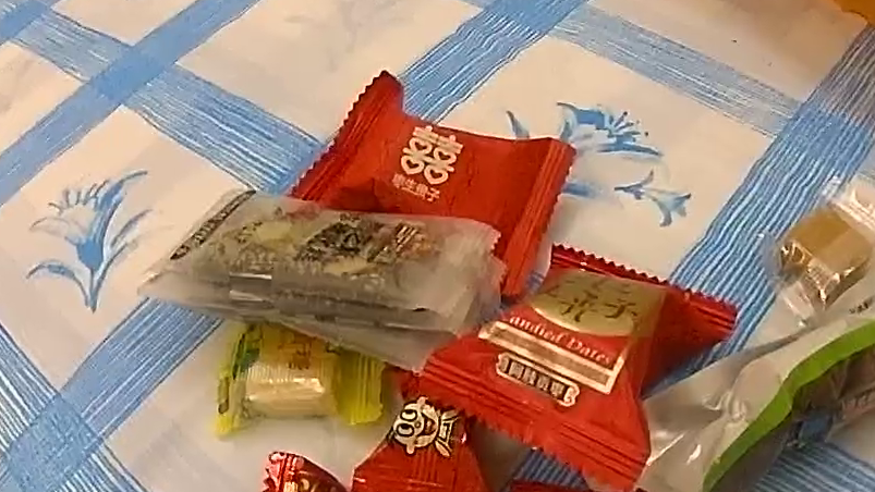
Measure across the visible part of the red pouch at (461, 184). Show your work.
Physical size: about 6.4 cm
Edge pixels: (339, 128), (547, 224)
Size in the image = sqrt((547 - 339)^2 + (224 - 128)^2) = 229 px
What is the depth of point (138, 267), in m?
0.23
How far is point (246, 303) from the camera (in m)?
0.18
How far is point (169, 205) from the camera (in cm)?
23.7
